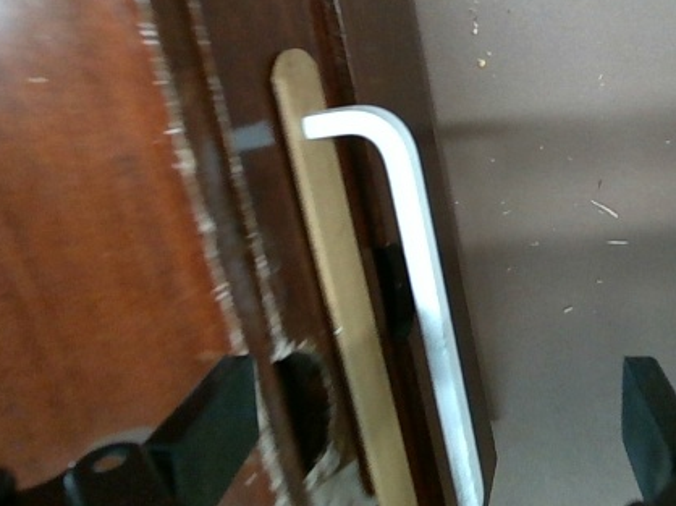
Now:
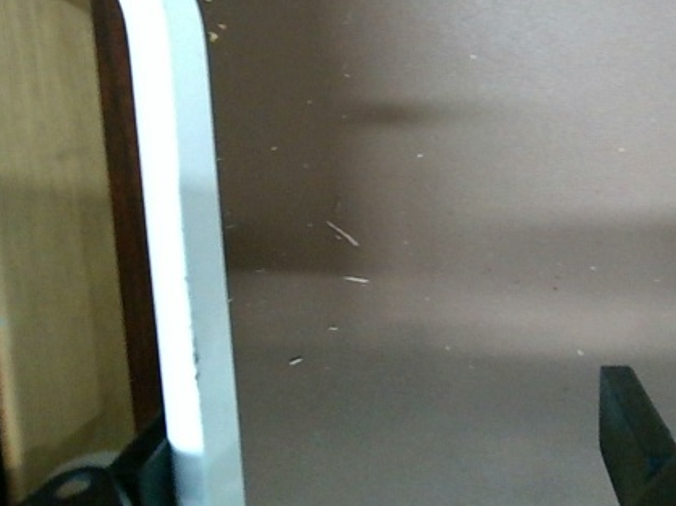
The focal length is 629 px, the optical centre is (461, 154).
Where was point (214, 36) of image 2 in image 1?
[483, 62]
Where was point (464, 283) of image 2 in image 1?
out of view
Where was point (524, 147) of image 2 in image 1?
out of view
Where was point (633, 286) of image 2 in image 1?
out of view
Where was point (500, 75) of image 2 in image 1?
out of view
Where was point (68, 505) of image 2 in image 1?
on the gripper
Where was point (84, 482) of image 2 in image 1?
on the gripper
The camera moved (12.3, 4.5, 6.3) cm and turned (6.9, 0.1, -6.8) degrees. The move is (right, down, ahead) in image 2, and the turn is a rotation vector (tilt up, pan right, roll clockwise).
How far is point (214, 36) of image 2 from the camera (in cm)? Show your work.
Match in image 1: (483, 62)
Lens distortion: small
Corrected for the turn = (483, 62) rotated by (-6.9, -0.1, 6.8) degrees = (488, 141)
Parallax in x = 488 − 214 = 274 px
Pixels from centre = 488 − 461 = 27 px
Depth = (focal length × move right − pixels from centre × move ahead) / parallax = (629 × 12.3 − 27 × 6.3) / 274 = (7736.7 − 170.1) / 274 = 7566.6 / 274 = 27.6 cm
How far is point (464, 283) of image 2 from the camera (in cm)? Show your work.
Match in image 1: out of view, so can't triangulate
Depth by eye ≈ 26.4 cm
